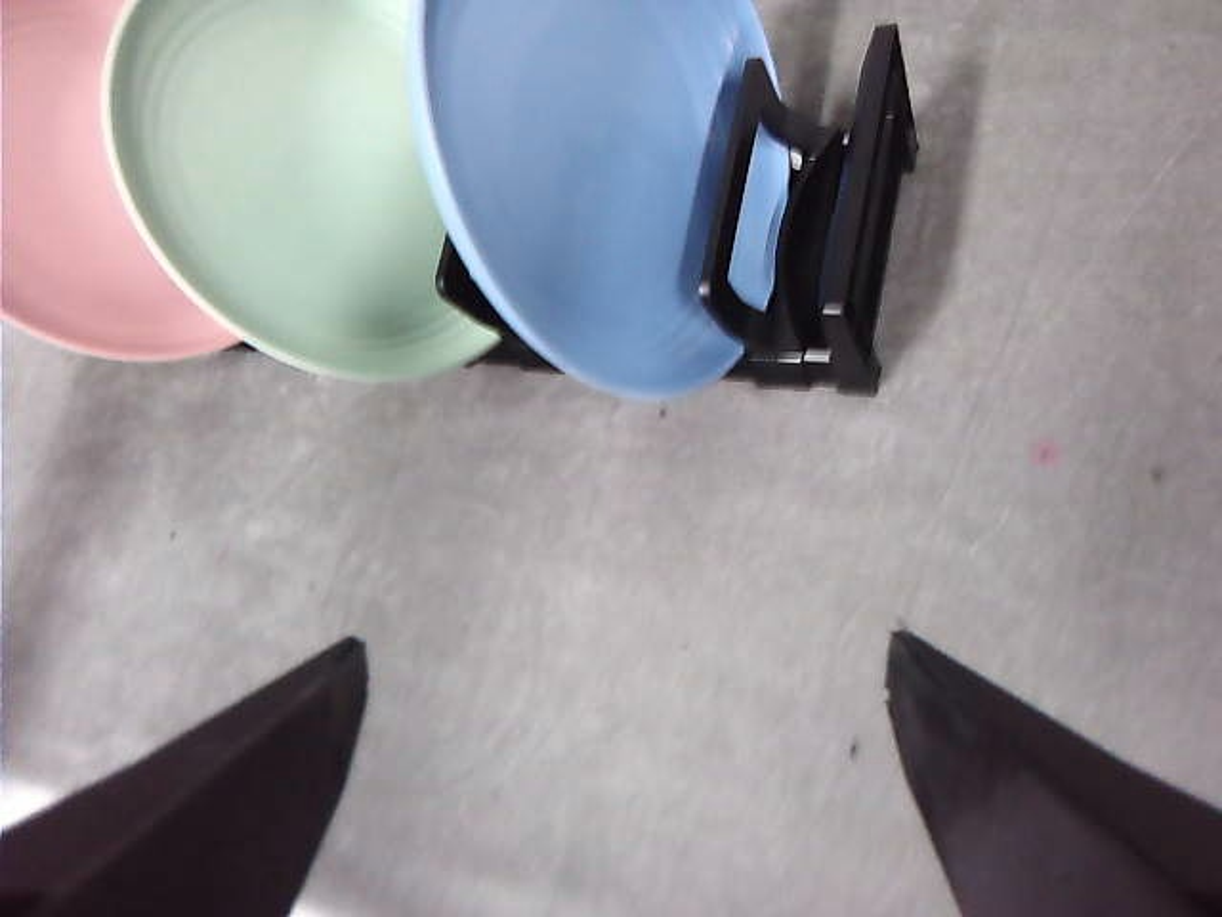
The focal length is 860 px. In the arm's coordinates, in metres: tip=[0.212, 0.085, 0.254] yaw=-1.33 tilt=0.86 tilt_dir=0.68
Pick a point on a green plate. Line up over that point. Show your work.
Green plate: pixel (273, 186)
Spot straight below the gripper: (901, 752)
Error right in the image ~ -0.219 m
Error up in the image ~ 0.231 m
Image right, in the arm's axes = (cos(yaw), sin(yaw)) = (cos(-1.33), sin(-1.33)) = (0.238, -0.971)
Image up, in the arm's axes = (-sin(yaw), cos(yaw)) = (0.971, 0.238)
Move = error right * image right + error up * image up = -0.219 * (0.238, -0.971) + 0.231 * (0.971, 0.238) = (0.172, 0.268) m
New position = tip + move = (0.212, 0.085) + (0.172, 0.268) = (0.384, 0.353) m
Distance to move = sqrt(0.172**2 + 0.268**2) = 0.318 m
Already lined up (within 0.02 m)? 0.318 >= 0.02, so no
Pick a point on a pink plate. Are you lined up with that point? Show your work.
Pink plate: pixel (86, 287)
Spot straight below the gripper: (901, 752)
Error right in the image ~ -0.361 m
Error up in the image ~ 0.226 m
Image right, in the arm's axes = (cos(yaw), sin(yaw)) = (cos(-1.33), sin(-1.33)) = (0.238, -0.971)
Image up, in the arm's axes = (-sin(yaw), cos(yaw)) = (0.971, 0.238)
Move = error right * image right + error up * image up = -0.361 * (0.238, -0.971) + 0.226 * (0.971, 0.238) = (0.134, 0.404) m
New position = tip + move = (0.212, 0.085) + (0.134, 0.404) = (0.346, 0.489) m
Distance to move = sqrt(0.134**2 + 0.404**2) = 0.426 m
Lined up (within 0.02 m)? 0.426 >= 0.02, so no
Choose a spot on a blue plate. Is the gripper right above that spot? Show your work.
Blue plate: pixel (575, 115)
Spot straight below the gripper: (901, 752)
Error right in the image ~ -0.070 m
Error up in the image ~ 0.214 m
Image right, in the arm's axes = (cos(yaw), sin(yaw)) = (cos(-1.33), sin(-1.33)) = (0.238, -0.971)
Image up, in the arm's axes = (-sin(yaw), cos(yaw)) = (0.971, 0.238)
Move = error right * image right + error up * image up = -0.070 * (0.238, -0.971) + 0.214 * (0.971, 0.238) = (0.191, 0.119) m
New position = tip + move = (0.212, 0.085) + (0.191, 0.119) = (0.403, 0.204) m
Distance to move = sqrt(0.191**2 + 0.119**2) = 0.225 m
Lined up (within 0.02 m)? 0.225 >= 0.02, so no
